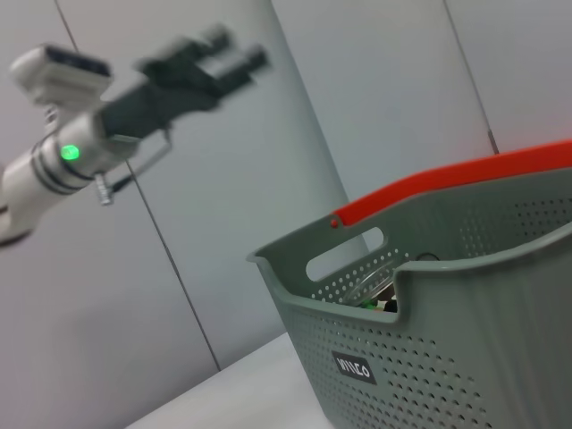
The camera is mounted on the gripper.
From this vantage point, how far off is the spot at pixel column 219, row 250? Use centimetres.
89.7 cm.

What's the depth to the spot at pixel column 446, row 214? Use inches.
25.1 in.

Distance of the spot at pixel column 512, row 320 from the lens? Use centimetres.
27.4 cm.

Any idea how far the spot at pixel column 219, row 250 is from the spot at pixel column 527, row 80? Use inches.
21.5 in.

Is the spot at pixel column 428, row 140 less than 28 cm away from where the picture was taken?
No.

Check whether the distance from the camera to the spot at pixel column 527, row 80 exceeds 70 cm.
No.

